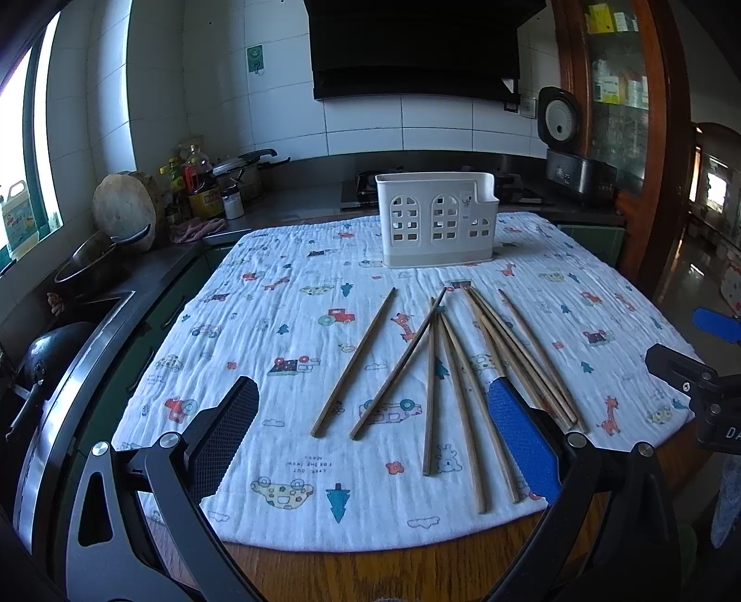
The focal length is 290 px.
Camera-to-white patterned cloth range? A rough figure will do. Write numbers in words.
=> thirty-seven centimetres
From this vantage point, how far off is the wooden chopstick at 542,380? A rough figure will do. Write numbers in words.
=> twenty-four centimetres
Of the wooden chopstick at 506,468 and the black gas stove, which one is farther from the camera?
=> the black gas stove
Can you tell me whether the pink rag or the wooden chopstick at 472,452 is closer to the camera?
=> the wooden chopstick
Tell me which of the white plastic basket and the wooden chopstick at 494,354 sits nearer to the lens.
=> the wooden chopstick
